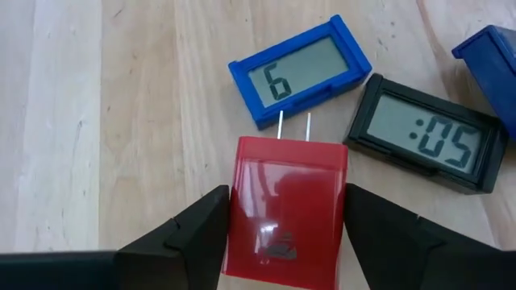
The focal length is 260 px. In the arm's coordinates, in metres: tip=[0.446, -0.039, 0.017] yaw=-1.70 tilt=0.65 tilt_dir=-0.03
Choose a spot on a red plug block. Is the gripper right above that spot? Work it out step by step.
Red plug block: at (289, 180)
Spot straight below the gripper: (284, 193)
Error right in the picture: about 0.002 m
Error up in the picture: about 0.003 m
Picture right, in the arm's axes = (cos(yaw), sin(yaw)) = (cos(-1.70), sin(-1.70)) = (-0.129, -0.992)
Picture up, in the arm's axes = (-sin(yaw), cos(yaw)) = (0.992, -0.129)
Move = error right * picture right + error up * picture up = 0.002 * (-0.129, -0.992) + 0.003 * (0.992, -0.129) = (0.003, -0.002) m
New position = tip + move = (0.446, -0.039) + (0.003, -0.002) = (0.449, -0.041) m
Distance to move = sqrt(0.003^2 + (-0.002)^2) = 0.004 m
Lined up (within 0.02 m)? 0.004 < 0.02, so yes
